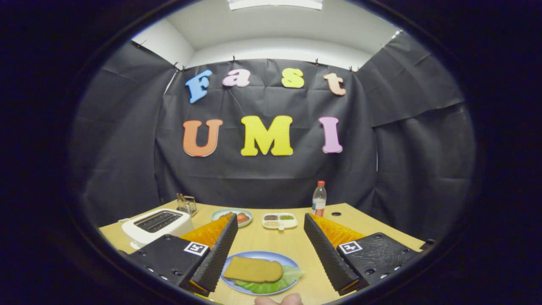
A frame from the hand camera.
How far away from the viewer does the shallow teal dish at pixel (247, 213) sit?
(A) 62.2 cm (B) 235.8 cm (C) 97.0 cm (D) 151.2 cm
A
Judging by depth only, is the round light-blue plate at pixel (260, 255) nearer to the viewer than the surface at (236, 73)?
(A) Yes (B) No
A
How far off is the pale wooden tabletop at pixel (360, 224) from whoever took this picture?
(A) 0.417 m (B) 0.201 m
A
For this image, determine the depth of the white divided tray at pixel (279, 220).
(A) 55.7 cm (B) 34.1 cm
A
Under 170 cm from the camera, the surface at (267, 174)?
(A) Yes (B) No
A
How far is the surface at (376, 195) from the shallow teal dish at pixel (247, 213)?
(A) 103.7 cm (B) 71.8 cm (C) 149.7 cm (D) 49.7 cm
A
